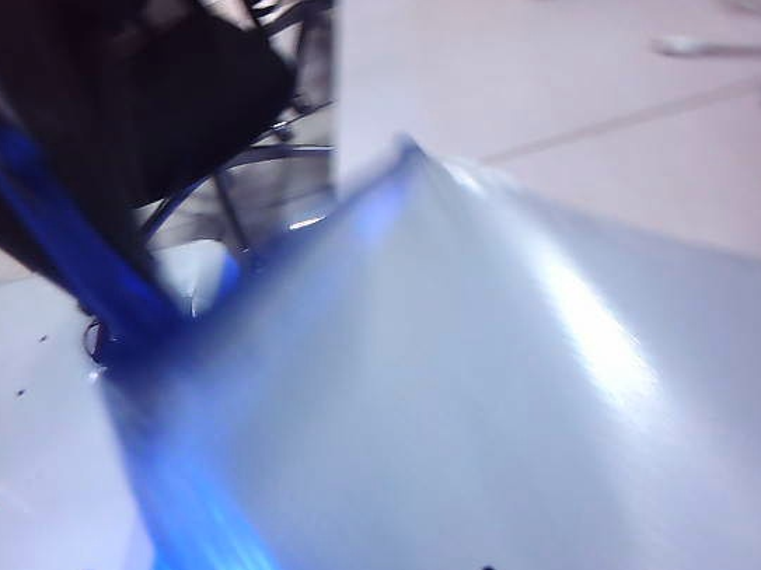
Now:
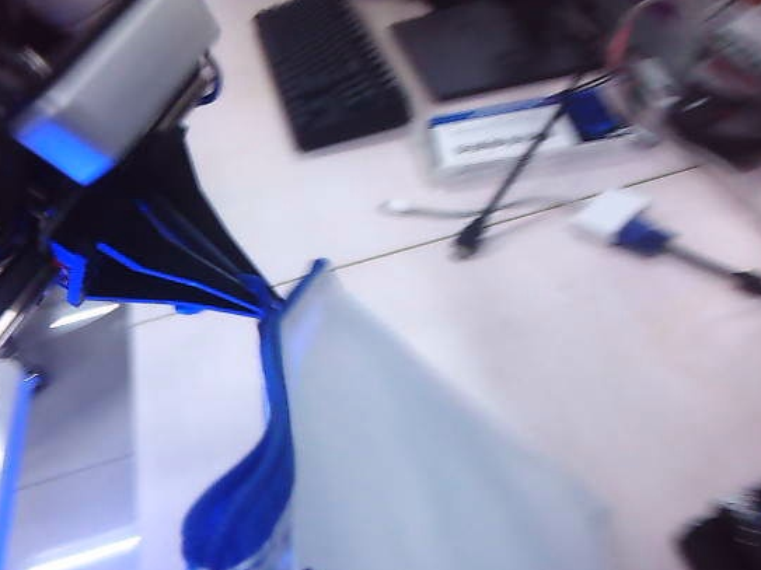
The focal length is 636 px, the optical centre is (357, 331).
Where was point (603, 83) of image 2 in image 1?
out of view
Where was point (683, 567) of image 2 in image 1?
out of view
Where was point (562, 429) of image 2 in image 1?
out of view
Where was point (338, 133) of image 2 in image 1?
out of view
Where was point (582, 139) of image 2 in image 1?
out of view
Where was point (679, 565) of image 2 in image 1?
out of view
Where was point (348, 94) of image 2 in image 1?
out of view
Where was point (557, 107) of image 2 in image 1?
out of view
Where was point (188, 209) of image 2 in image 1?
moved
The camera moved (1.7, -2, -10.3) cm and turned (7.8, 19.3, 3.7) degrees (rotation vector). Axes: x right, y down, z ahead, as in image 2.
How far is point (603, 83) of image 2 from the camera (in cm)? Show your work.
Same point in image 1: out of view, so can't triangulate
Depth ≈ 69.3 cm
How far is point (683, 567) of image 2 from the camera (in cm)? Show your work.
Same point in image 1: out of view, so can't triangulate
Depth ≈ 36.8 cm
